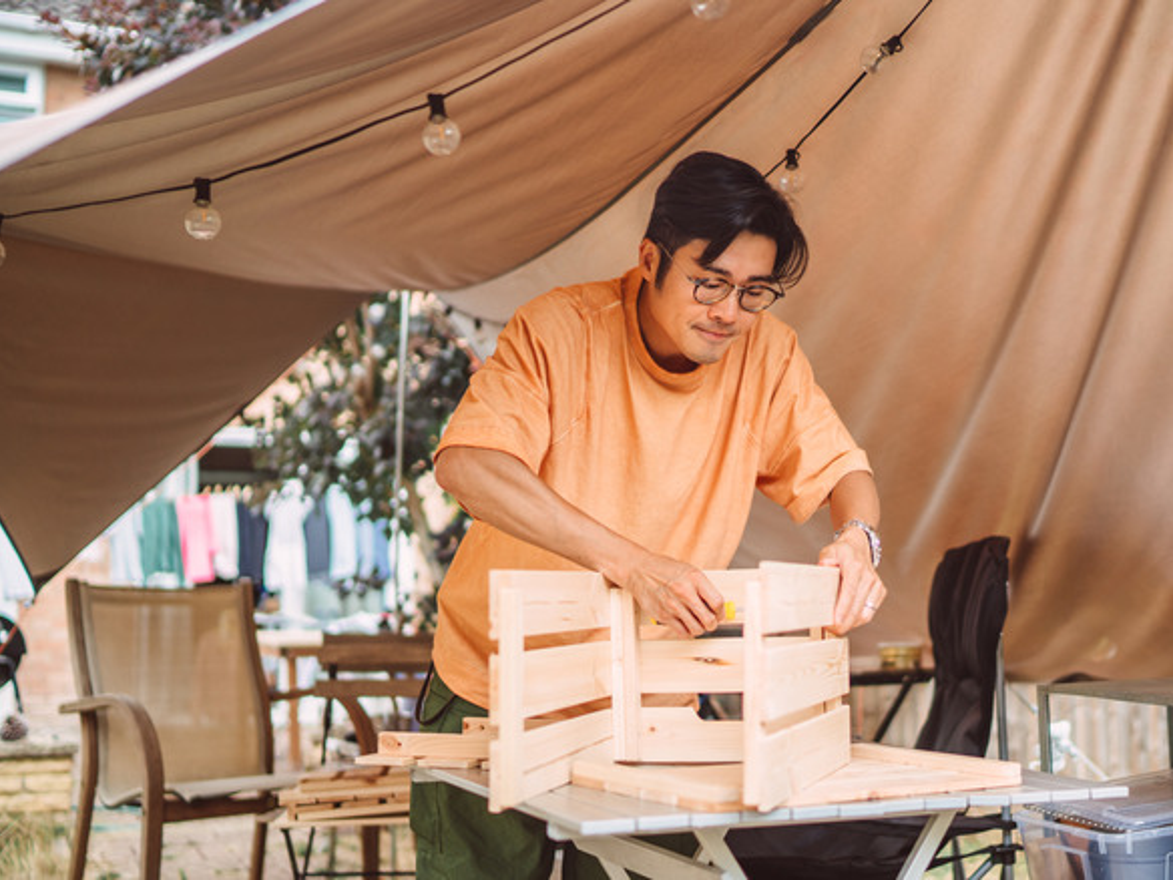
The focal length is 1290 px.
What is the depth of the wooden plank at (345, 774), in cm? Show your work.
Edges: (299, 777), (406, 774)
Physical span ≈ 27.8 cm
Span in the image = sqrt((406 - 299)^2 + (777 - 774)^2) = 107 px
Depth = focal length * physical span / span in the image = 1290 * 27.8 / 107 = 335.2 cm
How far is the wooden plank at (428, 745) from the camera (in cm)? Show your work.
Edges: (377, 745), (489, 745)
Physical span ≈ 13.8 cm
Span in the image = 489 - 377 = 112 px
Depth = focal length * physical span / span in the image = 1290 * 13.8 / 112 = 158.9 cm
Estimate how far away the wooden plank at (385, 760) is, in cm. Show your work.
Edges: (355, 759), (417, 762)
Physical span ≈ 7.6 cm
Span in the image = sqrt((417 - 355)^2 + (762 - 759)^2) = 62 px
Depth = focal length * physical span / span in the image = 1290 * 7.6 / 62 = 158.1 cm
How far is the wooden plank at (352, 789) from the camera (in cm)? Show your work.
Edges: (281, 790), (410, 785)
Physical span ≈ 31.8 cm
Span in the image = sqrt((410 - 281)^2 + (790 - 785)^2) = 129 px
Depth = focal length * physical span / span in the image = 1290 * 31.8 / 129 = 318.0 cm
